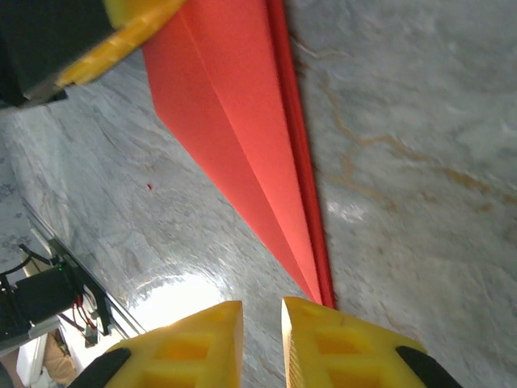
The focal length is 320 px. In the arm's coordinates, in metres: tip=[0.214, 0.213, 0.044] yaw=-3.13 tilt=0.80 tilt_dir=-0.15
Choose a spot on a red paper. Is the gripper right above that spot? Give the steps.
Red paper: pixel (220, 64)
Where the gripper would land: (322, 272)
Error right in the image ≈ -0.045 m
Error up in the image ≈ 0.073 m
Image right, in the arm's axes = (cos(yaw), sin(yaw)) = (cos(-3.13), sin(-3.13)) = (-1.000, -0.012)
Image up, in the arm's axes = (-sin(yaw), cos(yaw)) = (0.012, -1.000)
Move = error right * image right + error up * image up = -0.045 * (-1.000, -0.012) + 0.073 * (0.012, -1.000) = (0.046, -0.072) m
Goal = tip + move = (0.214, 0.213) + (0.046, -0.072) = (0.260, 0.141) m
Distance to move = sqrt(0.046^2 + (-0.072)^2) = 0.085 m
Lined up (within 0.02 m)? 0.085 >= 0.02, so no
